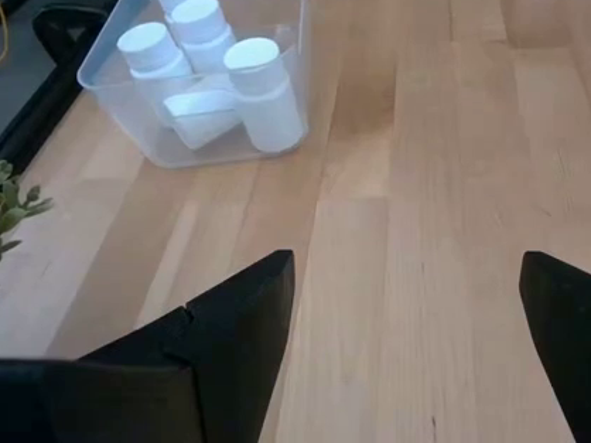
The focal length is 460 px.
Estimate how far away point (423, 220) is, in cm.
28.1
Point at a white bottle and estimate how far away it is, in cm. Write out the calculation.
Position in the image: (267, 109)
Opposite edges: (244, 40), (282, 151)
Apparent size = sqrt((282 - 244)**2 + (151 - 40)**2) = 117 px
Physical size ~ 7.8 cm
Distance from the camera = focal length * physical size / apparent size = 460 * 7.8 / 117 = 30.7 cm
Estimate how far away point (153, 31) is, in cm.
32.5
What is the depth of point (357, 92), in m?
0.37
